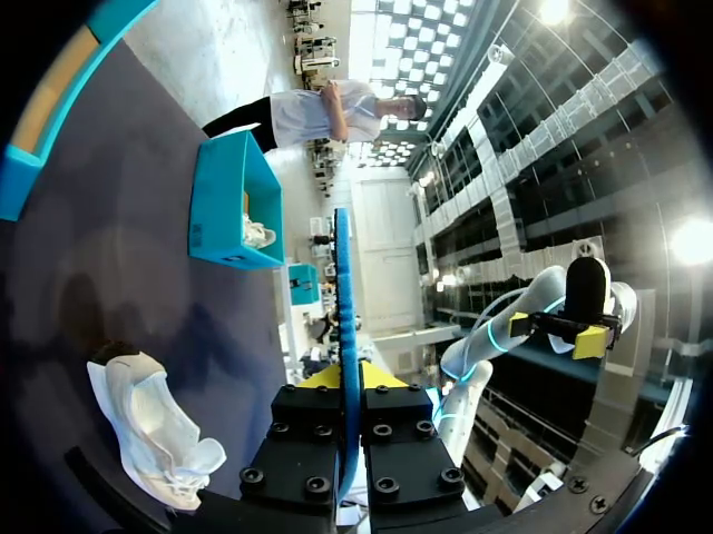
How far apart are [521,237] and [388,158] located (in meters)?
5.196

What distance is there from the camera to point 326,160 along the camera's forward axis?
6960 millimetres

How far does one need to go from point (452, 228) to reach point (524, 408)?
4814 mm

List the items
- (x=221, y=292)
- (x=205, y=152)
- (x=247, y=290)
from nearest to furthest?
(x=205, y=152)
(x=221, y=292)
(x=247, y=290)

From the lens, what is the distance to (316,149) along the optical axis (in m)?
6.748

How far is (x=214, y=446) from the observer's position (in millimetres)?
190

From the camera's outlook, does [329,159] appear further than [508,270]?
Yes

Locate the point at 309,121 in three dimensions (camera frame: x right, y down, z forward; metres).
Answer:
(-0.276, -0.919, 1.208)

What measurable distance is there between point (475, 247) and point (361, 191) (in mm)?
3957

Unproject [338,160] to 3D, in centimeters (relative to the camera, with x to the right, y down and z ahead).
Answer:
(-52.9, -360.8, 700.5)

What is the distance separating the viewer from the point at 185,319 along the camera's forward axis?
384 millimetres

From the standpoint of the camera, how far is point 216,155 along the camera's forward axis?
1.438 ft

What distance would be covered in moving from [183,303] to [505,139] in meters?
5.098

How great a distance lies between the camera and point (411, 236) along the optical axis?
7.252m

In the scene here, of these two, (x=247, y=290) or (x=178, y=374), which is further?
(x=247, y=290)

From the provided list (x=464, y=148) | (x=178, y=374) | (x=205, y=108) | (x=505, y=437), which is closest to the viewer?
(x=178, y=374)

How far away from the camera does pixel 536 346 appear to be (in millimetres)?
3294

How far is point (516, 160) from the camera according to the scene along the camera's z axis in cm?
294.2

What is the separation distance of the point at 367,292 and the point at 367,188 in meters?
3.310

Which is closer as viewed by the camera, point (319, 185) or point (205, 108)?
point (205, 108)

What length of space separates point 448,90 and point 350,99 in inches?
225.16

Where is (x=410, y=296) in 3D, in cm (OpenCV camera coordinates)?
(172.6, 74.4, 711.0)

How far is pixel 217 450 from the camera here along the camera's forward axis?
18.7 centimetres
